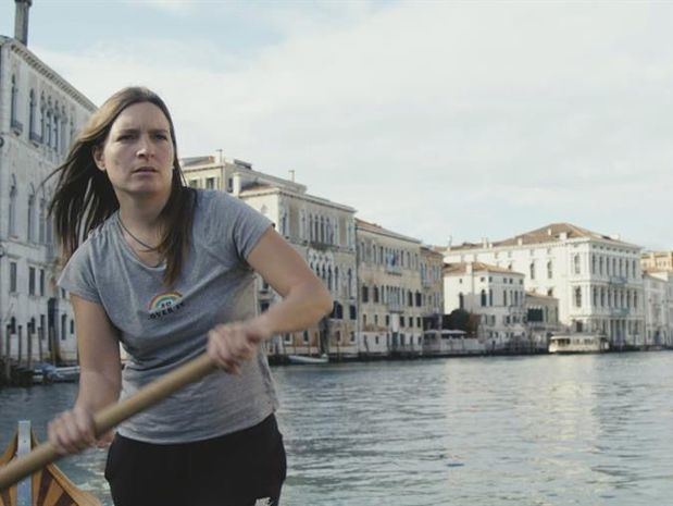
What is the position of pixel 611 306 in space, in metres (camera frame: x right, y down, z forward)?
(19.57, 3.79, 73.62)

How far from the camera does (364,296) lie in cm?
5012

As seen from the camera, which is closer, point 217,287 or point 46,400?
point 217,287

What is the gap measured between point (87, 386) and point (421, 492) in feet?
16.7

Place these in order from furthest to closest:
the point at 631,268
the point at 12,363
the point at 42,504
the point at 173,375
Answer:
the point at 631,268
the point at 12,363
the point at 42,504
the point at 173,375

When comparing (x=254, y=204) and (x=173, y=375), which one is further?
(x=254, y=204)

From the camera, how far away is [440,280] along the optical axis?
2298 inches

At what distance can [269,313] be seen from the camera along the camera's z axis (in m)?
1.54

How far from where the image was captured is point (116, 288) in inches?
70.0

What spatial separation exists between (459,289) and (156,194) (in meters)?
61.4

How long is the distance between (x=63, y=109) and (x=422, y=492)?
25.0 m

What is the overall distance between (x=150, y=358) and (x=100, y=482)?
5.92 meters

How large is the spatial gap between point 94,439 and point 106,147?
50 cm

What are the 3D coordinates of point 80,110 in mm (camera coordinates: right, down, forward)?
(-7802, -4349, 31594)

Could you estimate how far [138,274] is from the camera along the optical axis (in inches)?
69.2

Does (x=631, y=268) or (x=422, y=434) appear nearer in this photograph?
(x=422, y=434)

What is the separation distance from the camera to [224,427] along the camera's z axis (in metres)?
1.72

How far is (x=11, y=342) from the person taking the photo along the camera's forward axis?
24.2 metres

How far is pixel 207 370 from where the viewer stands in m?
1.51

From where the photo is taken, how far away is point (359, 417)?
42.1ft

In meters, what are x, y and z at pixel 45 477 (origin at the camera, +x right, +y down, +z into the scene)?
(-1.01, 0.78, 3.59)

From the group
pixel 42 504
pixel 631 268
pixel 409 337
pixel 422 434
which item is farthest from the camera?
pixel 631 268

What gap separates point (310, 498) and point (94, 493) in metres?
1.48
